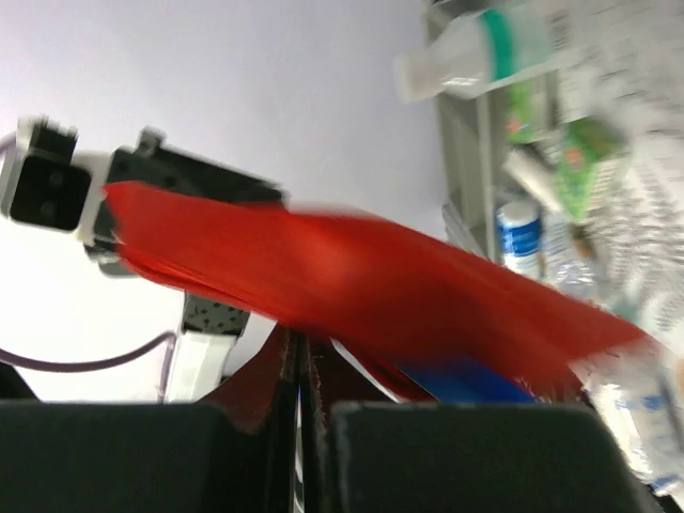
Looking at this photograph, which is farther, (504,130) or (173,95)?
(173,95)

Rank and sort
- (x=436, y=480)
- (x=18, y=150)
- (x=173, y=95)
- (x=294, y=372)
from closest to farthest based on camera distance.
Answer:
(x=436, y=480) → (x=294, y=372) → (x=18, y=150) → (x=173, y=95)

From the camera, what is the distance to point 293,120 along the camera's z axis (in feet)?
2.300

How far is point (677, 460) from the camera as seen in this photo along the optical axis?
0.299 meters

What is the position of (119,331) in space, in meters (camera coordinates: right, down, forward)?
(-0.428, 0.145, 0.849)

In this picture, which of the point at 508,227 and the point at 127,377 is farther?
the point at 127,377

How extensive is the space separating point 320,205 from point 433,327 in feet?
2.194

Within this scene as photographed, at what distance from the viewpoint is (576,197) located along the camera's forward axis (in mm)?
294

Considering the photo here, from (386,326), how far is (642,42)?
0.206 m

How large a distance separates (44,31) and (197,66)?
0.680 ft

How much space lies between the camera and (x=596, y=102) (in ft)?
0.908

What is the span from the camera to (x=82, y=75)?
627 mm

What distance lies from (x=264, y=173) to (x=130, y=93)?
0.228 meters

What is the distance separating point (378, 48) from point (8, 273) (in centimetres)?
72.5

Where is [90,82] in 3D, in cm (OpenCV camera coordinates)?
(-36.1, -24.9, 63.3)

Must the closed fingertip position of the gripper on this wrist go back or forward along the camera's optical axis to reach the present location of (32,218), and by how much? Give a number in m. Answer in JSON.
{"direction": "forward", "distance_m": 0.101}

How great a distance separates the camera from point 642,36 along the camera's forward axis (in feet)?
0.743

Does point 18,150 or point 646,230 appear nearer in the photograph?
point 18,150

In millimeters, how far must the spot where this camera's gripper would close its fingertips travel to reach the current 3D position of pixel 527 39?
208

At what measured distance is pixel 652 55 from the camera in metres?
0.224

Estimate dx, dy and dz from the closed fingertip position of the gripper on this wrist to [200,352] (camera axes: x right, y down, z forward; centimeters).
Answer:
(-12.3, 7.2, 28.6)

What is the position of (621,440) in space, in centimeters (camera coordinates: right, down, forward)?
(18.2, 12.1, 31.4)

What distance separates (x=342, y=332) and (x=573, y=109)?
26.1cm

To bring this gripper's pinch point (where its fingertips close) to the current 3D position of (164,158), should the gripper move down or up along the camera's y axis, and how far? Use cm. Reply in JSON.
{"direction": "up", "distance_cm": 8.0}

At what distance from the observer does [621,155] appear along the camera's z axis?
26.3 centimetres

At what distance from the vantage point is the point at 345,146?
733 mm

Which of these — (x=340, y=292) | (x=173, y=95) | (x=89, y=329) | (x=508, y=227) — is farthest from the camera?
(x=89, y=329)
